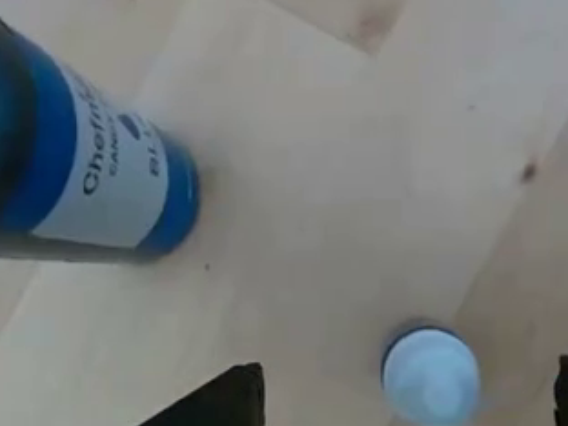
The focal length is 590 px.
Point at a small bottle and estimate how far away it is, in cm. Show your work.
Position in the image: (428, 365)
Edges: (383, 377), (477, 377)
Size in the image = 477 - 383 = 94 px
Real size ≈ 2.0 cm
Distance = focal length * real size / size in the image = 590 * 2.0 / 94 = 12.6 cm
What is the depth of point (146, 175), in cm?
11.1
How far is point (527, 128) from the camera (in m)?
0.140
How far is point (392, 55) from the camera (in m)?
0.141
